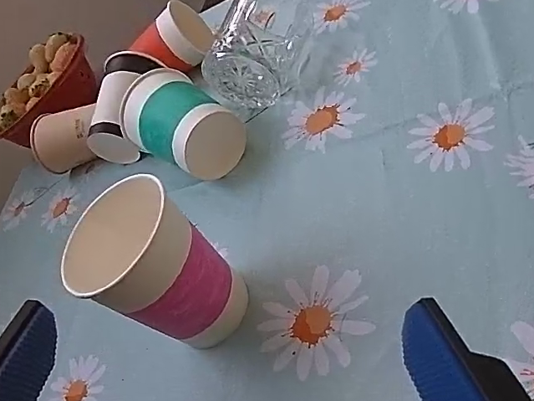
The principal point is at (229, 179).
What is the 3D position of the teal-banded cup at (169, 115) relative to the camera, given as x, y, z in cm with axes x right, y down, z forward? (-4.2, -4.4, 37.8)
